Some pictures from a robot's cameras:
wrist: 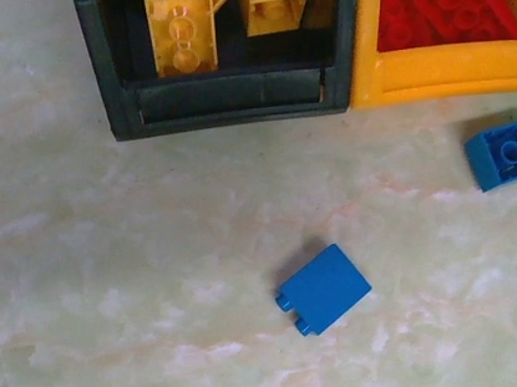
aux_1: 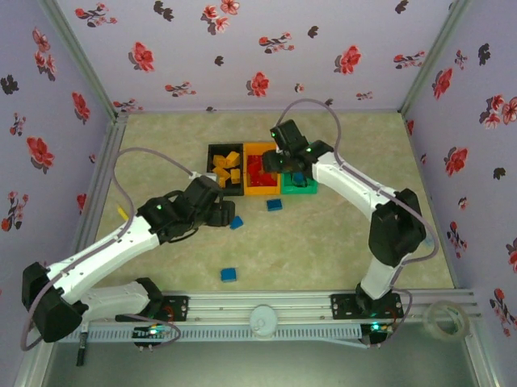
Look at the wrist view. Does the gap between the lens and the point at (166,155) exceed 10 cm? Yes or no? yes
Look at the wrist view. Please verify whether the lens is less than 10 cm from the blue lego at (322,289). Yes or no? no
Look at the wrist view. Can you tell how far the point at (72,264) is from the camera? 25.6 cm
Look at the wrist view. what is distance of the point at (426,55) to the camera 25.1 cm
